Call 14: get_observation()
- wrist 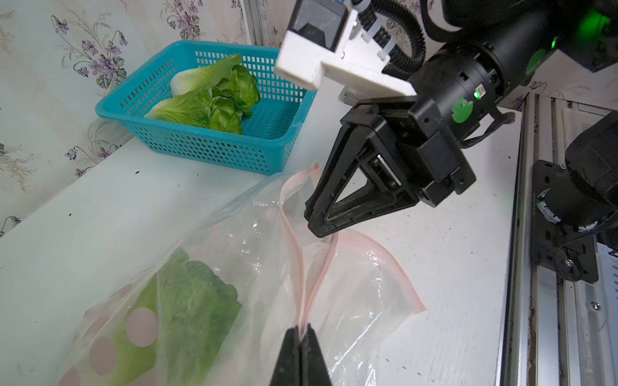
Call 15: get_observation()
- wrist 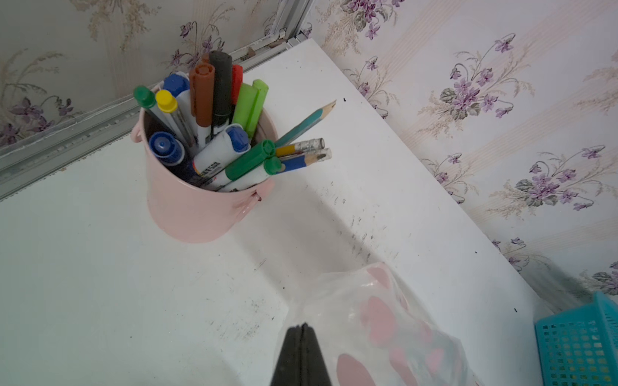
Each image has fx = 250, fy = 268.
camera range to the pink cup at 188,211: 18.3 cm.
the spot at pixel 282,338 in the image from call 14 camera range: 27.0 cm.
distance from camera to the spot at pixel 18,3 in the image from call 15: 17.9 cm.
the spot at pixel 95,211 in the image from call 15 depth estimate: 21.6 cm.
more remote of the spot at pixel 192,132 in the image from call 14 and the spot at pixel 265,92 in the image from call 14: The spot at pixel 265,92 in the image from call 14.
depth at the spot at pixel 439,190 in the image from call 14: 17.0 cm.
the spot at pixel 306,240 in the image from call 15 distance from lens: 31.0 cm.
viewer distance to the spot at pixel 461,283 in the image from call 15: 42.7 cm.
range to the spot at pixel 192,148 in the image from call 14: 44.1 cm.
